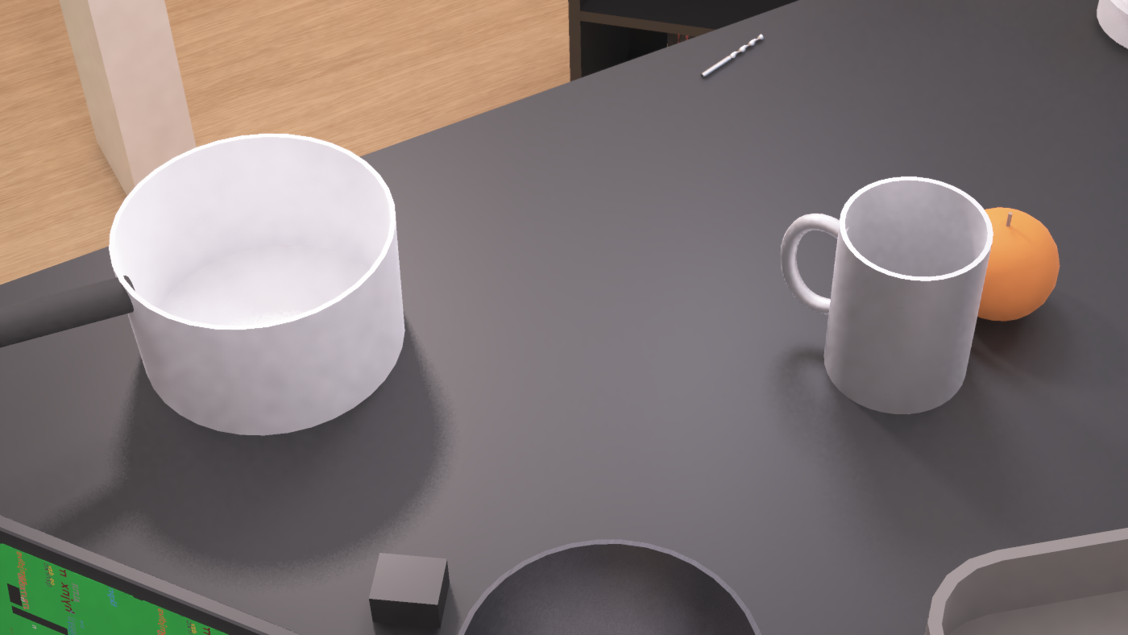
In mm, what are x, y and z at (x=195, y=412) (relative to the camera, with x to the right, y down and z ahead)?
(-222, 57, 1108)

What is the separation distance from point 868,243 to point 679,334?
13.2cm

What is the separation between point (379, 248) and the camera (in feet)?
3.849

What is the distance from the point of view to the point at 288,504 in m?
1.072

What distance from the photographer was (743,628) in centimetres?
95.7

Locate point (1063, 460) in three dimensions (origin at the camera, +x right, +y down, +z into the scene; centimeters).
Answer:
(29.3, 8.4, 108.2)

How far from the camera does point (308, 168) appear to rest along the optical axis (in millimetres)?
1168

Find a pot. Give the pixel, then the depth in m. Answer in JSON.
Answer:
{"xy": [246, 267], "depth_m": 1.204}

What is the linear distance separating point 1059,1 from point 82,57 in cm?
157.5

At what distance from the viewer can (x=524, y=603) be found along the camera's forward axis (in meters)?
0.984

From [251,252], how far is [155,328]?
0.161 meters

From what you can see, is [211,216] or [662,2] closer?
[211,216]

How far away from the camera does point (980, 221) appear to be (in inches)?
42.03

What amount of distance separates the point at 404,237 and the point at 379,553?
278 mm

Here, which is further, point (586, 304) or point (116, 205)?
point (116, 205)

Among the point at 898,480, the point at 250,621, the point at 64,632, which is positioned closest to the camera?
the point at 250,621

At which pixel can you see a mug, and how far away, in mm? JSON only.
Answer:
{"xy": [890, 314], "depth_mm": 1052}

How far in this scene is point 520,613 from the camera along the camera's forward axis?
98.3 cm

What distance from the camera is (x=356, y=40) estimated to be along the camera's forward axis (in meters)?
2.919
